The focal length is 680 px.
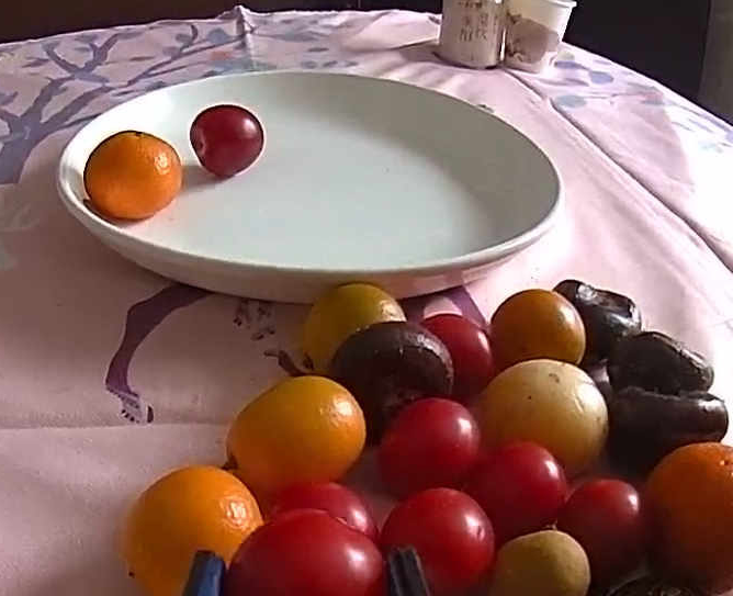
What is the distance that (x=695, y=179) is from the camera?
1.544 feet

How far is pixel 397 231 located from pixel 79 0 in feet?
3.745

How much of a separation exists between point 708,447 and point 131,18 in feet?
4.326

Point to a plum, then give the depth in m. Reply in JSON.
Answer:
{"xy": [227, 139], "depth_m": 0.357}

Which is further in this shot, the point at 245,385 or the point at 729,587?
the point at 245,385

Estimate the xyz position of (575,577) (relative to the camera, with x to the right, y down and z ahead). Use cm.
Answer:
(5.6, 7.1, 15.9)

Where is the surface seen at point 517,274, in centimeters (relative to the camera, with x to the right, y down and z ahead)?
(7.3, -1.2, 32.2)

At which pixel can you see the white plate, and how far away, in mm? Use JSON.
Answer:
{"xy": [379, 189], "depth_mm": 374}

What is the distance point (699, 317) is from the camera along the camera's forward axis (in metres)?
0.313

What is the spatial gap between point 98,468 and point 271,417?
0.063 m

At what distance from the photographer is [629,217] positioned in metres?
0.401

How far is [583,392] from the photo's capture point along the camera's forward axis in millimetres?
211

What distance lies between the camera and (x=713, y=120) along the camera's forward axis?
60.9cm

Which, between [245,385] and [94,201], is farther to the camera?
[94,201]

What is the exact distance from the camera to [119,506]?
18.6 centimetres

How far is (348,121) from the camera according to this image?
0.438m

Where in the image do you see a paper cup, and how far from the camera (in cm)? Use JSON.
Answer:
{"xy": [538, 26], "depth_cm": 64.7}

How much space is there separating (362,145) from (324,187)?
66 mm

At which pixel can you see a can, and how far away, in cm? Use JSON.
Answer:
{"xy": [474, 21], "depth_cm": 64.1}

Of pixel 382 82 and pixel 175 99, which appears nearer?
pixel 175 99

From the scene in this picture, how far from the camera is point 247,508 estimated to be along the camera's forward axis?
0.527 ft
